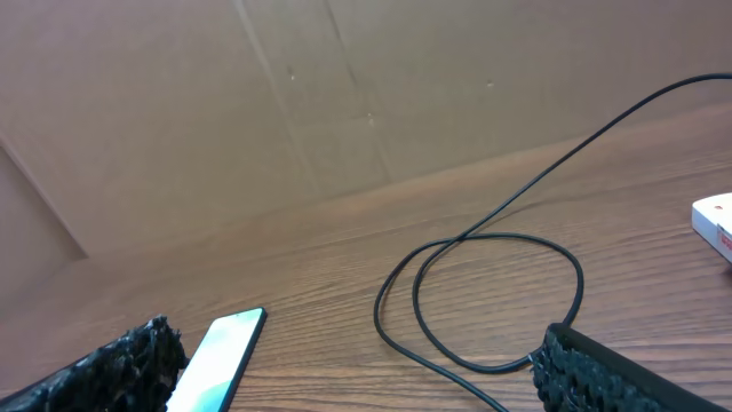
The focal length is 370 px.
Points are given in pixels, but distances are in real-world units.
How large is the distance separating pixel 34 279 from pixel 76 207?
0.23 meters

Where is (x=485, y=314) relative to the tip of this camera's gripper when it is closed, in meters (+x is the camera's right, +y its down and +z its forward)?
(0.107, 0.061, 0.226)

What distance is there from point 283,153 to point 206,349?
0.37m

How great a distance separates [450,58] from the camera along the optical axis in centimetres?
53.9

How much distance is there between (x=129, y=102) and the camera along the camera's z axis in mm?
701

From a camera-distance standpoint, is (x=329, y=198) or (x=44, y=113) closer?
(x=329, y=198)

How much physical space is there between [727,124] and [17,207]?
1.33 m

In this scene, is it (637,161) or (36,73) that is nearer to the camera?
(637,161)

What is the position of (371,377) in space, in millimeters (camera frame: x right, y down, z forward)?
(7, 145, 309)

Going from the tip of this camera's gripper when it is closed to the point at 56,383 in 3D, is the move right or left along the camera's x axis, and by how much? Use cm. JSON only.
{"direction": "left", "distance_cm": 5.0}

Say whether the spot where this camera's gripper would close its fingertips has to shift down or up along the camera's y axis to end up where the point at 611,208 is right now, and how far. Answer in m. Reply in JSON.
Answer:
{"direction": "up", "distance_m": 0.029}

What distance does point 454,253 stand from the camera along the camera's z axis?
41.1 cm

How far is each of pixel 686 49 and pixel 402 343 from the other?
519 mm

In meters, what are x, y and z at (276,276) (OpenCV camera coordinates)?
(-0.119, 0.101, 0.514)

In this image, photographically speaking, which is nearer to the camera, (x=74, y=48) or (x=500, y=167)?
(x=500, y=167)

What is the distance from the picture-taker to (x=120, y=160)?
77.3 centimetres

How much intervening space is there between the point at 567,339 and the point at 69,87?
921mm

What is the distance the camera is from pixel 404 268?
1.384 ft

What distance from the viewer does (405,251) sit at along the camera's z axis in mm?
451

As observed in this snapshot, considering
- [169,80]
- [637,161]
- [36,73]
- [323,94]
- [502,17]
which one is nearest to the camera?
[637,161]

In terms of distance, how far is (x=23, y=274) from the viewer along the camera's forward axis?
0.89m

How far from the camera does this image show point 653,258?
306 millimetres

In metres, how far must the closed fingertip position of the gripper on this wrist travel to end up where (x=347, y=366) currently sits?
0.26

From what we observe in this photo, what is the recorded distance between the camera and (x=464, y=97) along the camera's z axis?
55.9cm

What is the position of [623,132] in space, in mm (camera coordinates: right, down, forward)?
(357, -97, 501)

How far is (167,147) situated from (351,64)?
1.353 feet

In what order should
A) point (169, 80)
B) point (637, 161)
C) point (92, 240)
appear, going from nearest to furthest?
point (637, 161), point (169, 80), point (92, 240)
